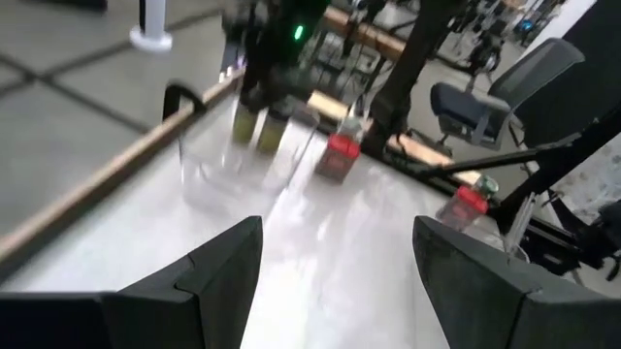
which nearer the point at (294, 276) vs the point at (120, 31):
the point at (294, 276)
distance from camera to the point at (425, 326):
50 centimeters
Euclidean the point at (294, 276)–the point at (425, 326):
22 centimeters
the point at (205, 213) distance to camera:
50 centimeters
